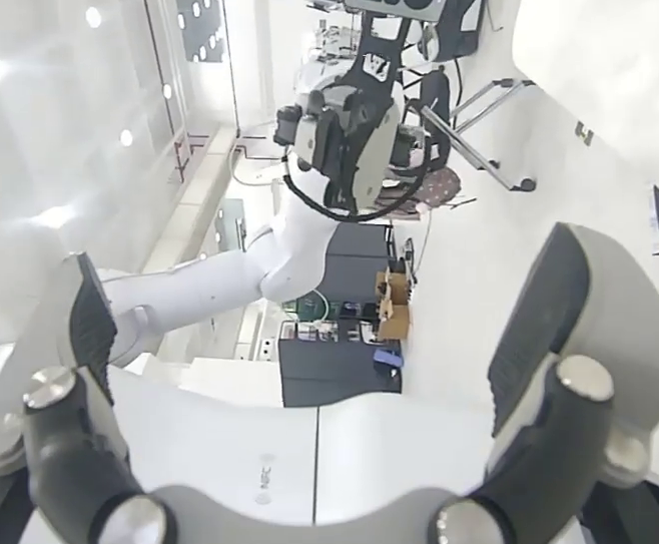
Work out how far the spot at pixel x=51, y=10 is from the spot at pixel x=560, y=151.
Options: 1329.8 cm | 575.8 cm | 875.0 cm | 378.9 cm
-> 575.8 cm
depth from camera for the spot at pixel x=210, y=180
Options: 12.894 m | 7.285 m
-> 7.285 m
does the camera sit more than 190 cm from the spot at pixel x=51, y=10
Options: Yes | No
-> Yes
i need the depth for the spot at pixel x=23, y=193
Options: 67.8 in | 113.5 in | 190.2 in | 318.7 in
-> 190.2 in
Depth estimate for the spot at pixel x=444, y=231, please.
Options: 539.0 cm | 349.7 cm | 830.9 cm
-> 349.7 cm
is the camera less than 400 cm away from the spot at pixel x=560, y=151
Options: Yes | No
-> Yes
